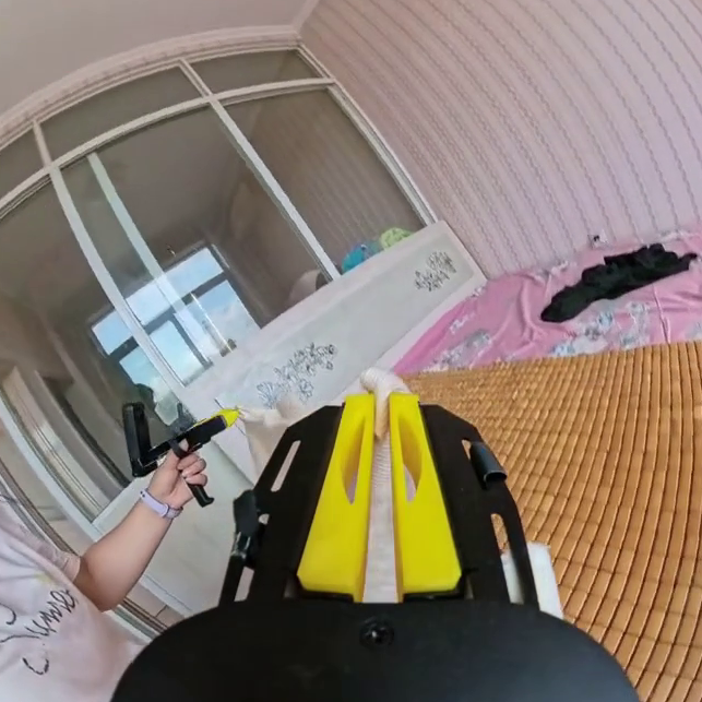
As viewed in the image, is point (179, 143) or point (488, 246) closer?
point (179, 143)

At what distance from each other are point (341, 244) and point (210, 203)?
2.826 ft

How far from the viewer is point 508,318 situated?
1419mm

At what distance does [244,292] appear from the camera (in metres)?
1.634

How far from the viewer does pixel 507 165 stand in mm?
1677

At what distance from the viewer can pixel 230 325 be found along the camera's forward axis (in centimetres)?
157.5

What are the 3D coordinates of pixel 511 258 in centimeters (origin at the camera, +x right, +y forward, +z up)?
(115.8, 202.8, 71.1)

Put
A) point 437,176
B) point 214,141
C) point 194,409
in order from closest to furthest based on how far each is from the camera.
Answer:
1. point 194,409
2. point 214,141
3. point 437,176

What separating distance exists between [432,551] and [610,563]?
0.556 metres

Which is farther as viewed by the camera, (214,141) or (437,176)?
(437,176)

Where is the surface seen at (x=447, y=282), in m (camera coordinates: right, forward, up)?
(0.654, 2.041, 0.485)

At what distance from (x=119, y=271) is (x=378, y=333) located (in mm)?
1454

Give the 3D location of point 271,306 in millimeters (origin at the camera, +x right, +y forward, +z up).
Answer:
(-443, 1684, 252)

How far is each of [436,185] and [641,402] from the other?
209.2 centimetres

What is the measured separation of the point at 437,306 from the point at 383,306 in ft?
1.334

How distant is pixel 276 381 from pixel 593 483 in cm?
130.8

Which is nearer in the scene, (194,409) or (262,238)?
(194,409)

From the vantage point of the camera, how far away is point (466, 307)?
194.7cm

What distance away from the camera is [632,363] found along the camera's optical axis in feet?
2.090

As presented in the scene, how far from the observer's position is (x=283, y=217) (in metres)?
1.780

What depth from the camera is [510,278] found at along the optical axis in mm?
1930

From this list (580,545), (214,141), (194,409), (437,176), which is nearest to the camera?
(580,545)

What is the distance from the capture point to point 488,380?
1058mm
